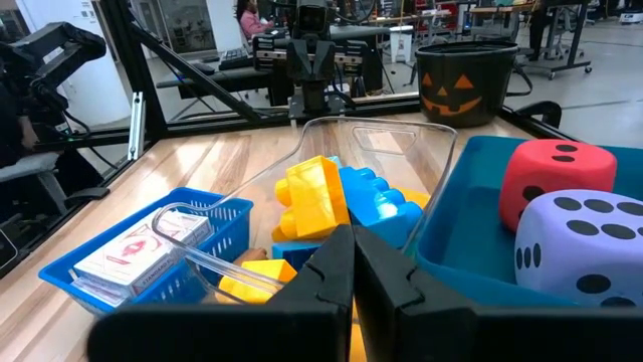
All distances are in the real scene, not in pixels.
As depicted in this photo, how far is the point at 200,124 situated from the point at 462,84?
22.55 inches

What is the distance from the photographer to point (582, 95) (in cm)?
370.6

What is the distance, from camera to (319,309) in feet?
0.115

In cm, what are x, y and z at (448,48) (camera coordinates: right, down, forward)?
(26.8, -28.4, 68.2)

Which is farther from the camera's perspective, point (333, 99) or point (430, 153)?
point (333, 99)

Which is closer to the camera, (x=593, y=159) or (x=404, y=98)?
(x=593, y=159)

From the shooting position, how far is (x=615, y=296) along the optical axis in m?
0.197

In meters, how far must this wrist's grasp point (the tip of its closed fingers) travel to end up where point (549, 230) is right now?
0.186

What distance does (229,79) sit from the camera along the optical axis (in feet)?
3.659

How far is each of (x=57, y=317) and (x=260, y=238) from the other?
19.9cm

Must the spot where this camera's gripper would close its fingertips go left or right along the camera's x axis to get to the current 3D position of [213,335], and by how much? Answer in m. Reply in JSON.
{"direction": "left", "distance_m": 0.022}

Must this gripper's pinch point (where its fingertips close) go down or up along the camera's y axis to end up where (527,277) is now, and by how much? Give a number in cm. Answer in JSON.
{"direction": "down", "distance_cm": 5.1}

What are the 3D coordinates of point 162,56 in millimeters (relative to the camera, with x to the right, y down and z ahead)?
(-333, -265, 675)

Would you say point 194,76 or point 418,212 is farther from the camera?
point 194,76

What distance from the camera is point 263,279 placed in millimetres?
175

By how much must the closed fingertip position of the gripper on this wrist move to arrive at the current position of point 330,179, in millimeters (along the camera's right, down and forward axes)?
(-3, -22, 191)

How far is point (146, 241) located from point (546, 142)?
401 millimetres

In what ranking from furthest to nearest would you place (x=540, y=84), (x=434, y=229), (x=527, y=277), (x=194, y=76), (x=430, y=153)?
(x=540, y=84), (x=194, y=76), (x=430, y=153), (x=434, y=229), (x=527, y=277)

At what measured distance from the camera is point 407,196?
1.163ft

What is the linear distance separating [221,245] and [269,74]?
3.065 ft

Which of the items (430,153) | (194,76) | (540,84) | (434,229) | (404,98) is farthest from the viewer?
(540,84)

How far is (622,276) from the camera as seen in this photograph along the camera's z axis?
0.625 feet

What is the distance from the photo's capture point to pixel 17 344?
0.275m

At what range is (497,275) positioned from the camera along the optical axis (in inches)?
11.48

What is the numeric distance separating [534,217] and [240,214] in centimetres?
25.4

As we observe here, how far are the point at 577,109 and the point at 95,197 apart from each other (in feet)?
13.749

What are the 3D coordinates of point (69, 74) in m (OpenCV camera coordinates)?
(-0.617, -0.266, 0.788)
